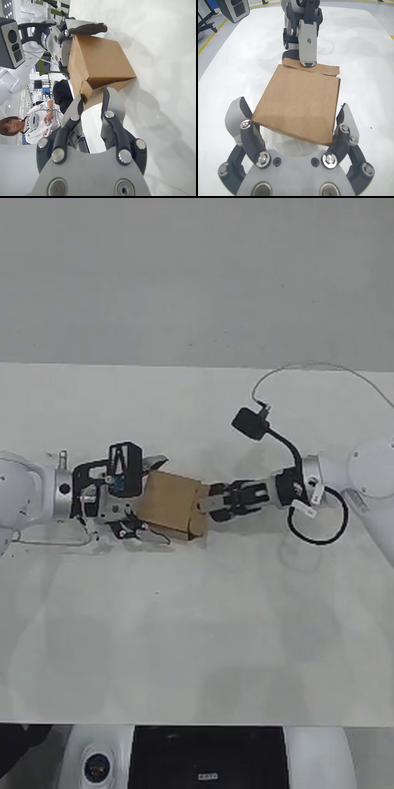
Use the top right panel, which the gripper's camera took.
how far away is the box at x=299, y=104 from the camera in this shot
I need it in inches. 3.9in.
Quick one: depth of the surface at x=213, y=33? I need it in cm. 172.0cm.
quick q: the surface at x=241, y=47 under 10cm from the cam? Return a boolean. False
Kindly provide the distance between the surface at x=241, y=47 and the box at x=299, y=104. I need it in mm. 306mm.
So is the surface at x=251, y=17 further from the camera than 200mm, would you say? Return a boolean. True
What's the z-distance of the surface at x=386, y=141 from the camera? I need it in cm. 13.7cm.
